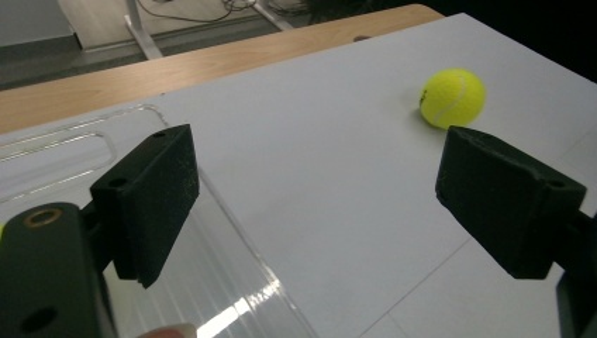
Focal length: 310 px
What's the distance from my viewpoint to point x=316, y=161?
29.7 centimetres.

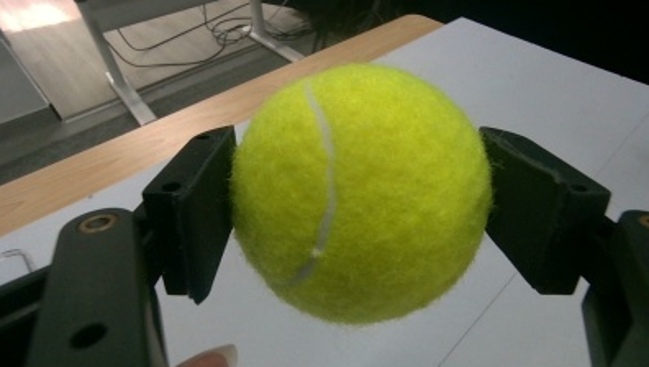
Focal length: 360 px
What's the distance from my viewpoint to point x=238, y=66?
187.6 centimetres.

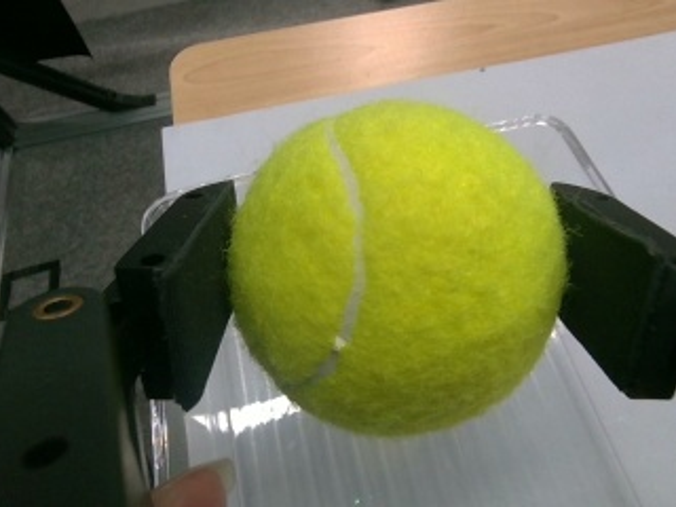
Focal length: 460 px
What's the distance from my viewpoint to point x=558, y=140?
25.9 centimetres.

